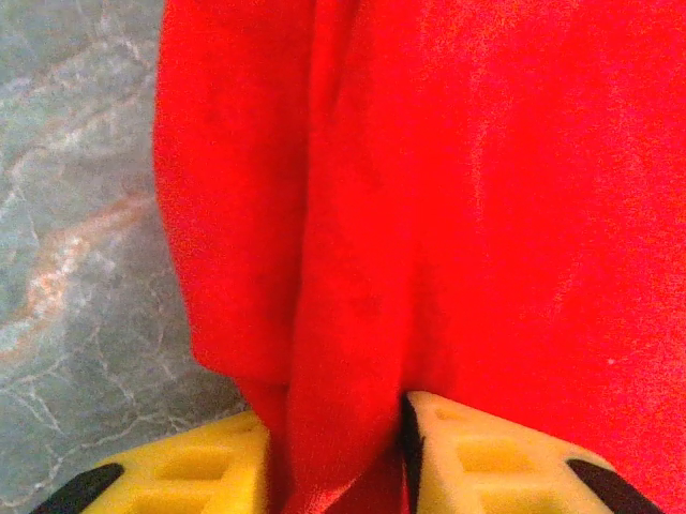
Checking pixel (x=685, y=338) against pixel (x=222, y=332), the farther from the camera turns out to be pixel (x=685, y=338).
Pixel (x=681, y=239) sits 124 mm from the camera.
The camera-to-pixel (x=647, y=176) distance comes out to 119 mm.
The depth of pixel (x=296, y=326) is 89 mm.
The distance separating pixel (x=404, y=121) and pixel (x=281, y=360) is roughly 57 mm.
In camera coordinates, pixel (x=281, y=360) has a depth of 90 mm.
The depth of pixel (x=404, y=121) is 90 mm.
